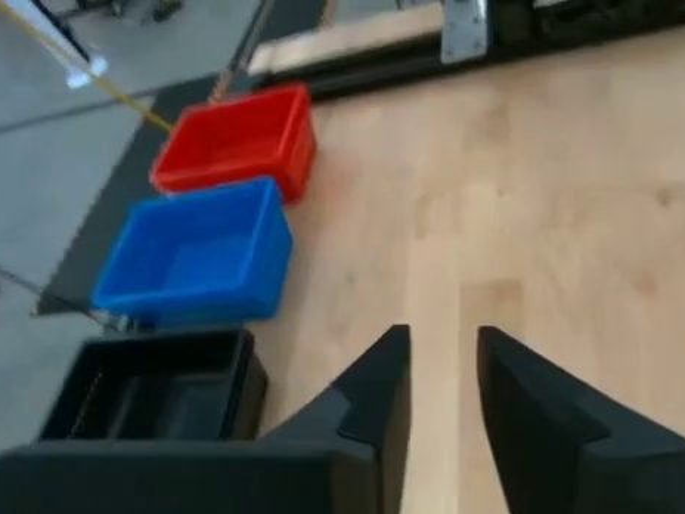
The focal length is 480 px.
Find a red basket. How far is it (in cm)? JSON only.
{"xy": [244, 138], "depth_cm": 55.7}
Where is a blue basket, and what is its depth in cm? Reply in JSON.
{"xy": [198, 260], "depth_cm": 48.2}
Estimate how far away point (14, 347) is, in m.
1.902
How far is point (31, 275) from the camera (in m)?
2.124
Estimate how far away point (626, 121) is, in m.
0.430
